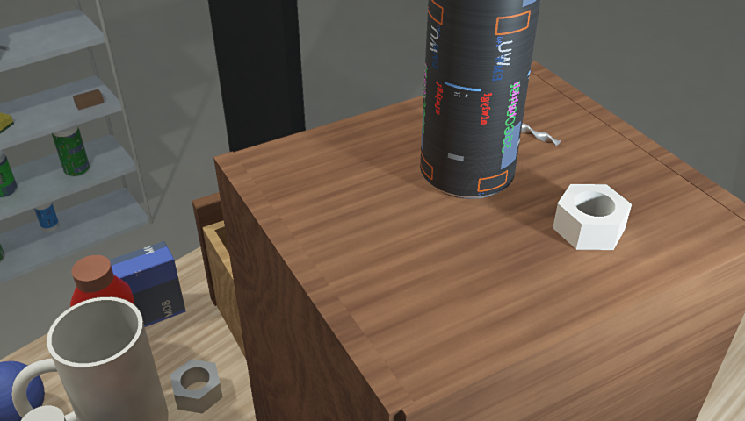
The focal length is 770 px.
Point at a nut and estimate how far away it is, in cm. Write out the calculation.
Pixel: (588, 226)
Endpoints: (557, 207), (624, 226)
Span in pixels = √((624 − 557)² + (226 − 207)²) = 70 px
Actual span ≈ 3.4 cm
Depth = focal length × actual span / span in pixels = 770 × 3.4 / 70 = 37.4 cm
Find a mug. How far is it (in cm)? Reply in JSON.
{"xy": [104, 381], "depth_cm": 55.6}
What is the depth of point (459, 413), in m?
0.332
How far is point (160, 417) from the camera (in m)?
0.623
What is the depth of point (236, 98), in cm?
216.8
